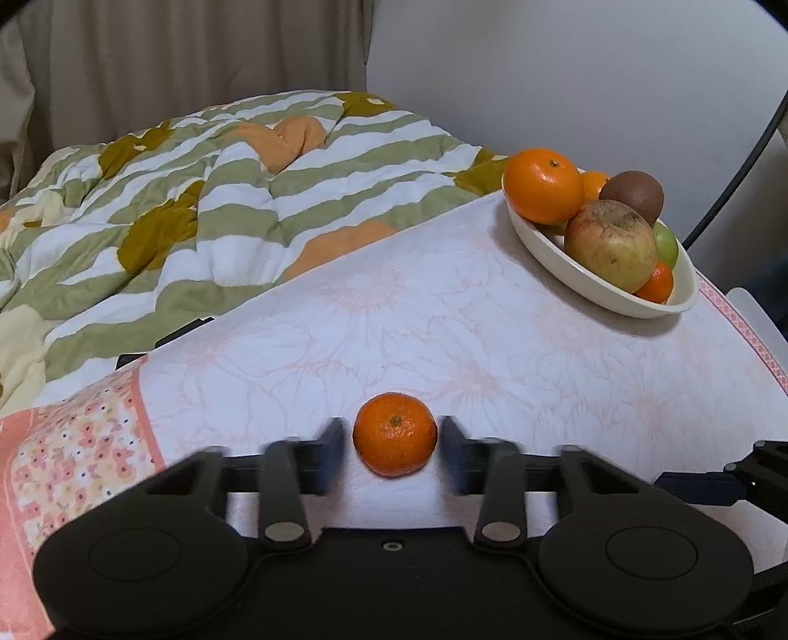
Estimate the camera-relative 3D coordinates of the small orange mandarin. Units: cm. Axes: x right, y down, z forward.
[0.1, 3.6, 14.3]

